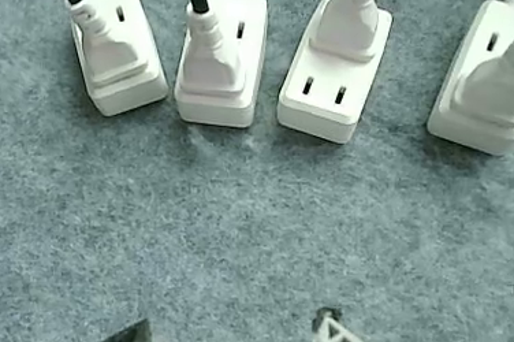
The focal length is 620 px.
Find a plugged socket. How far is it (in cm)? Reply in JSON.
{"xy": [324, 90], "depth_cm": 21.8}
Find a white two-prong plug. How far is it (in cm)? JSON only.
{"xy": [120, 66], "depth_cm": 22.8}
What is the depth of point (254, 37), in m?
0.229
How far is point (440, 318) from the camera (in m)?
0.216
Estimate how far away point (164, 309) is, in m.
0.234
